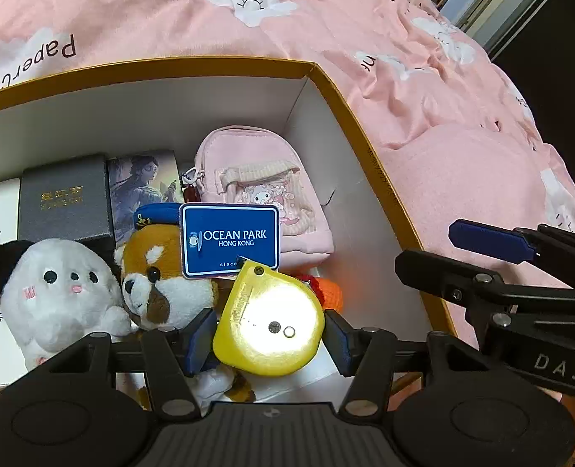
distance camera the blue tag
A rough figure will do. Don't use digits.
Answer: seventeen centimetres
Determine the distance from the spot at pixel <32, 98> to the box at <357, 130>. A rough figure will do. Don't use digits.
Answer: twenty-one centimetres
